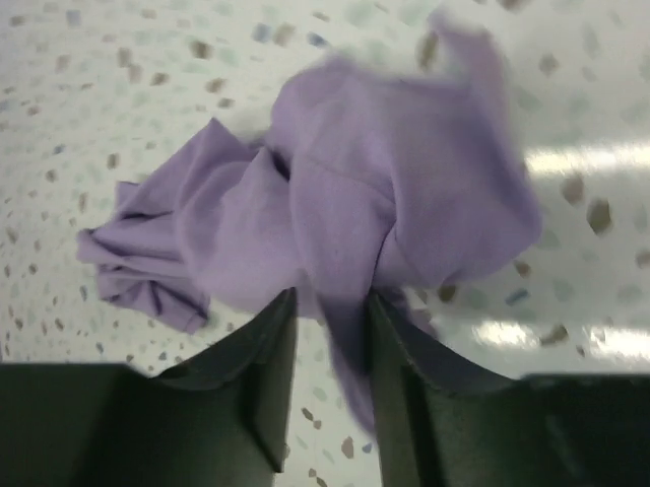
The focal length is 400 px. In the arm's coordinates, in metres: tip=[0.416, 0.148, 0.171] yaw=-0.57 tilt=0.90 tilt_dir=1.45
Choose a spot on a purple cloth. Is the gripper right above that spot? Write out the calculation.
Purple cloth: at (407, 192)
Where the gripper would land: (338, 294)
Gap right in the picture ≈ 0.021 m
Gap up in the picture ≈ 0.040 m
Picture right, in the arm's axes = (cos(yaw), sin(yaw)) = (cos(-0.57), sin(-0.57)) = (0.842, -0.540)
Picture up, in the arm's axes = (-sin(yaw), cos(yaw)) = (0.540, 0.842)
Move = gap right × picture right + gap up × picture up = 0.021 × (0.842, -0.540) + 0.040 × (0.540, 0.842) = (0.039, 0.022) m
New position = tip + move = (0.416, 0.148) + (0.039, 0.022) = (0.455, 0.170) m
Length of the move = √(0.039² + 0.022²) = 0.045 m
Lined up (within 0.02 m)? 0.045 ≥ 0.02, so no
